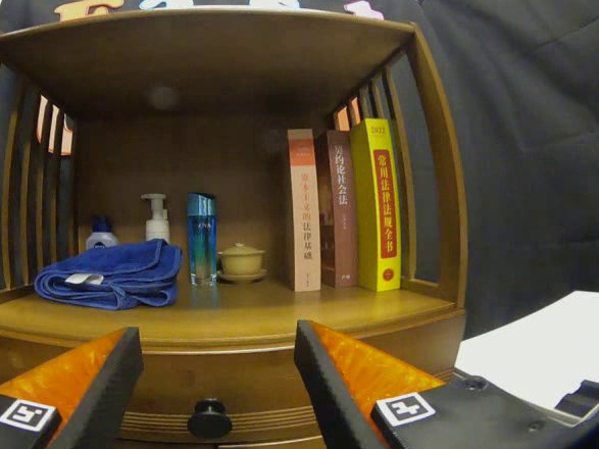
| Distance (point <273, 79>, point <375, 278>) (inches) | 15.7 |
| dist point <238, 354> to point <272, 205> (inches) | 17.5 |
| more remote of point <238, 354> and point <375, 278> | point <375, 278> |
